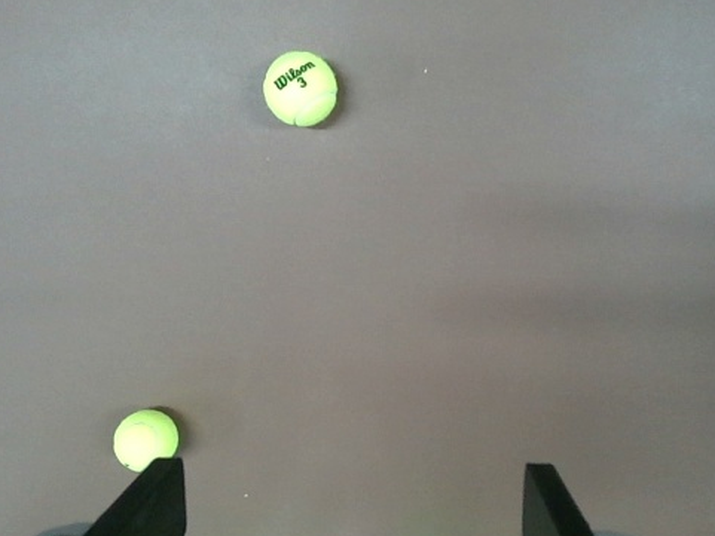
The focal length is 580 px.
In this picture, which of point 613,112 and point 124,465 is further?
point 124,465

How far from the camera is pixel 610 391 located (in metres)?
0.641

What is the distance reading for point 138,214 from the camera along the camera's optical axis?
62.5 centimetres

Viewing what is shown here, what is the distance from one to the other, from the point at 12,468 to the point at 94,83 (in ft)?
1.533

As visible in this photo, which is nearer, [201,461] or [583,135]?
[583,135]

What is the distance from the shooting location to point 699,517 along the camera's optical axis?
2.205 feet

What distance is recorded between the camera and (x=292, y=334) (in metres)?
0.646

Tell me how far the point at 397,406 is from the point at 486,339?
12.9cm

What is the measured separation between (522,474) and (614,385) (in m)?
0.152

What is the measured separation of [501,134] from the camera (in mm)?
582

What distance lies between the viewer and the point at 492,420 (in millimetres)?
657

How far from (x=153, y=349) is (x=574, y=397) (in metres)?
0.482

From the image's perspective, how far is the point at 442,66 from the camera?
1.871ft

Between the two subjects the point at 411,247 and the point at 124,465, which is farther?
the point at 124,465

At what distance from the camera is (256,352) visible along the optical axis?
2.147 feet

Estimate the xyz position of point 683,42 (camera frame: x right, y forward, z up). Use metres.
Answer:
(0.322, 0.551, 0.224)

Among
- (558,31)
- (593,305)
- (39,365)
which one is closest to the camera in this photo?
(558,31)

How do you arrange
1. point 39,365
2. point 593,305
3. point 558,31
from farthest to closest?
point 39,365 > point 593,305 > point 558,31

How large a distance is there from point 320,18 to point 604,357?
0.470 meters

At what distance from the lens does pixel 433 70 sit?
1.876 ft

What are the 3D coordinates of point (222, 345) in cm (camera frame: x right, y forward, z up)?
(-15.1, 65.4, -8.7)

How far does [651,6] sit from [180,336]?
23.49 inches

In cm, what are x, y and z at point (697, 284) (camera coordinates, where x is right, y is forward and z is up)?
(37.3, 60.6, -1.8)
